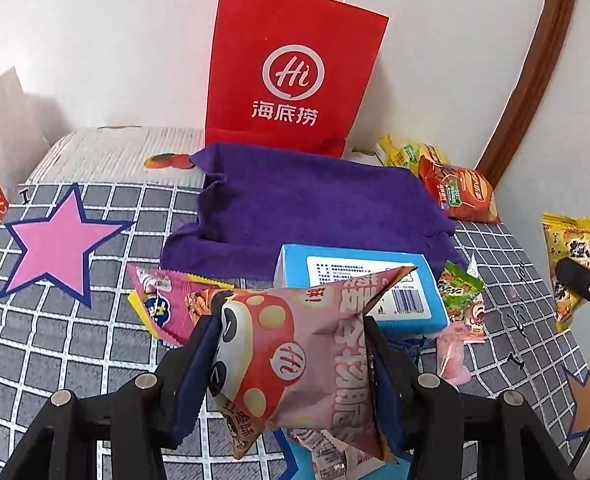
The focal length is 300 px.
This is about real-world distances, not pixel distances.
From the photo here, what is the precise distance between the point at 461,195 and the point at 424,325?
32.3cm

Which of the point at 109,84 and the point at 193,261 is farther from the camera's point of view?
the point at 109,84

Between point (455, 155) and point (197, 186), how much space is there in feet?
2.030

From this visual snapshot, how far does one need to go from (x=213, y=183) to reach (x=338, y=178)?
20.7 cm

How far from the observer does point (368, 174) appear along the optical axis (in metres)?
0.466

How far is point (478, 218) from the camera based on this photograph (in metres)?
0.491

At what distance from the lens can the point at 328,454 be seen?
173mm

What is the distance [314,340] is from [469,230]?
48.5cm

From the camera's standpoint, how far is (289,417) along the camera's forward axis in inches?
3.45

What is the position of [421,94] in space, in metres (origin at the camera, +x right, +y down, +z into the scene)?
(0.262, -0.300, 0.535)

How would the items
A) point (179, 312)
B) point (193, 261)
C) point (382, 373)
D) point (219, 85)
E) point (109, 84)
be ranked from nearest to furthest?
point (382, 373), point (179, 312), point (193, 261), point (219, 85), point (109, 84)

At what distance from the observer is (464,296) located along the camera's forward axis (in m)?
0.278

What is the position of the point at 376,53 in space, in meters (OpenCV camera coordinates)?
(0.115, -0.259, 0.353)

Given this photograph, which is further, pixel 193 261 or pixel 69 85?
pixel 69 85

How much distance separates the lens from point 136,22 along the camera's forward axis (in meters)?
0.343

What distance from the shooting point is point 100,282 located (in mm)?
254

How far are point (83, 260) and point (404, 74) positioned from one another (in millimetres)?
603

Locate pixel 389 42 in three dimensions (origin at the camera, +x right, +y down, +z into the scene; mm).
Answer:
(175, -359, 448)

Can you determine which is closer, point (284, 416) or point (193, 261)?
point (284, 416)

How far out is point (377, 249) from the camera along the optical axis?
37.7 cm

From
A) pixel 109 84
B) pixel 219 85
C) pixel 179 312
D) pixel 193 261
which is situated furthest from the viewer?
pixel 109 84

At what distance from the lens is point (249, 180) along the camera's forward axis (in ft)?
1.359

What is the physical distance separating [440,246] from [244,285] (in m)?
0.266
